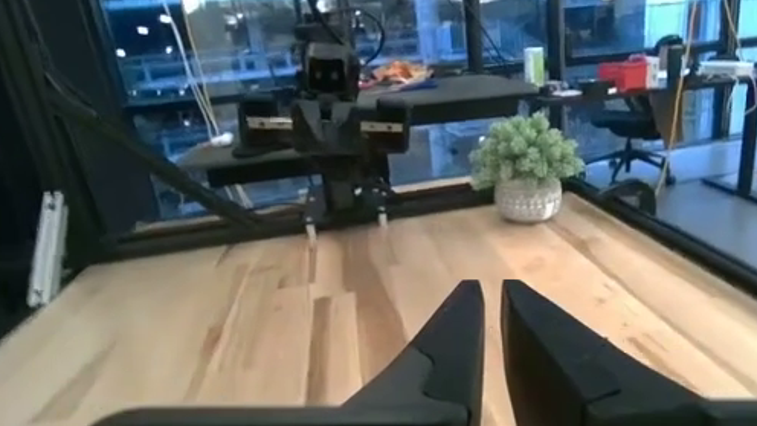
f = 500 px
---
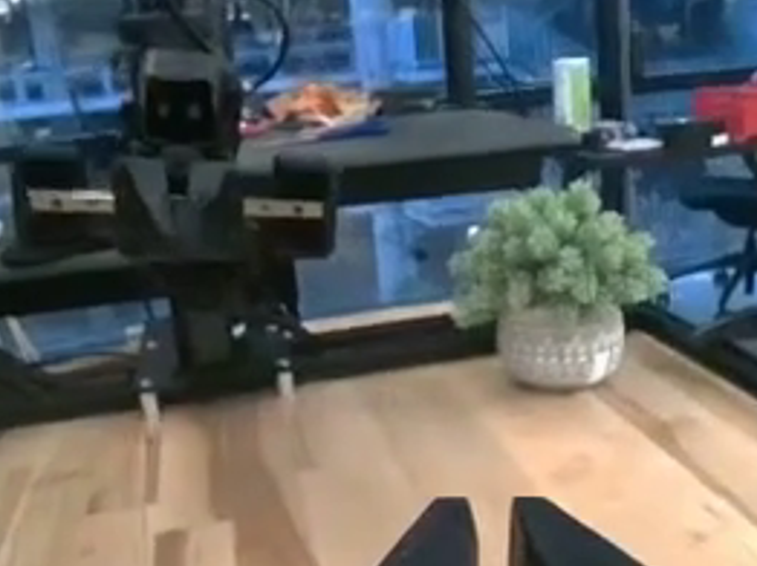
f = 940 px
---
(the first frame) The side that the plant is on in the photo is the right.
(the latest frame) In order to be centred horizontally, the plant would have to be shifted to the left.
